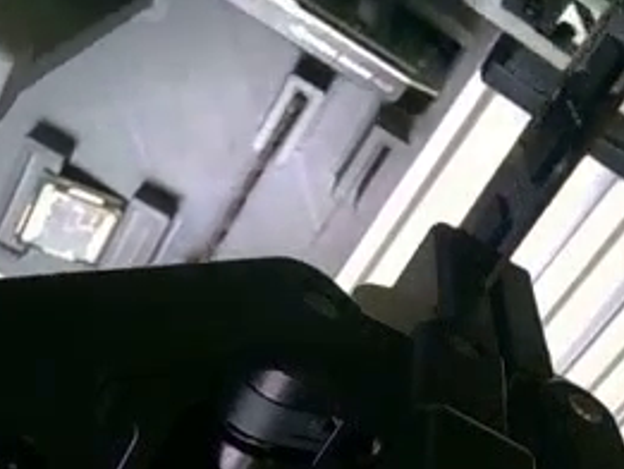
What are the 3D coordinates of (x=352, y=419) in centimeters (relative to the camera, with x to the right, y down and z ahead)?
(0.5, 2.1, 10.5)

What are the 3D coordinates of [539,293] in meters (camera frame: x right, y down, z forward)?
(0.100, 0.026, 0.407)

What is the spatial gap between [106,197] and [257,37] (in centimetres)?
9.5

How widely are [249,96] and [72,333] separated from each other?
297mm

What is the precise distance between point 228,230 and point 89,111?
0.072 meters

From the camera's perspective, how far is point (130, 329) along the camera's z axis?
9.5cm

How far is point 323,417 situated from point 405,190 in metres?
0.297

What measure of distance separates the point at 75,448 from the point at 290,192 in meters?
0.319

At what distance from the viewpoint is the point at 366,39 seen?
29.3 cm

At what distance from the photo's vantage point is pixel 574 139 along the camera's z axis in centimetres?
13.7

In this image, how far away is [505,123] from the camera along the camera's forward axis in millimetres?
378

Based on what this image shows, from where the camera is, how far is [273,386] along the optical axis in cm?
10.2

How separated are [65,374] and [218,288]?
1.00 inches

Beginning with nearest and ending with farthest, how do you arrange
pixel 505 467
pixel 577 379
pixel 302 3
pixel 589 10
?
pixel 505 467
pixel 589 10
pixel 302 3
pixel 577 379

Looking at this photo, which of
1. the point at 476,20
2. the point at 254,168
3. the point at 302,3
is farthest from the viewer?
the point at 254,168

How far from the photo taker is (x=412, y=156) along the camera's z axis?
38.7 cm

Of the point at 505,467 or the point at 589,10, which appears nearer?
the point at 505,467

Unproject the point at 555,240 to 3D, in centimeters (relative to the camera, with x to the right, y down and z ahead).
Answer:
(10.4, 0.2, 39.6)

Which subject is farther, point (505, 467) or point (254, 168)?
point (254, 168)

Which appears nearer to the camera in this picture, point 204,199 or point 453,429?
point 453,429

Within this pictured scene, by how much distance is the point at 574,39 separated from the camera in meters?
0.193

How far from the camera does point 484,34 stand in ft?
1.192

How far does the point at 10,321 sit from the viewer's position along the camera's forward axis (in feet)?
0.296
